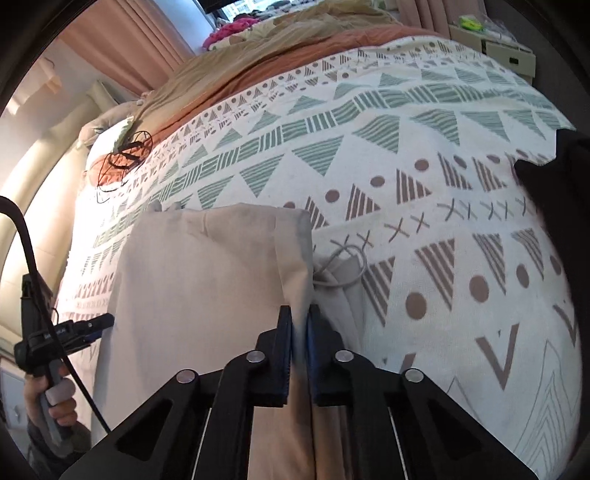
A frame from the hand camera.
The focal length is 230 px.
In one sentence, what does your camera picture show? It shows a beige garment with a drawstring lying on a bed with a patterned cover, with my black gripper jaws in front of it.
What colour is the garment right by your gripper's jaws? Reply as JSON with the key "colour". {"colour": "beige"}
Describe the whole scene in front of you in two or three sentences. I am looking across a bed with a white cover printed with green and brown triangles, dots and crosses, and a beige garment lies on it close to my black gripper. At the left, a hand holds another black device, and a padded cream headboard is behind it. Pink curtains and a pale bedside cabinet are in the background.
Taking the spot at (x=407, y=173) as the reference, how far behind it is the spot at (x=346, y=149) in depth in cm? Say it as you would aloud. Five centimetres.
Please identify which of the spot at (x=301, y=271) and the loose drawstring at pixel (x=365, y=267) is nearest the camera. The spot at (x=301, y=271).
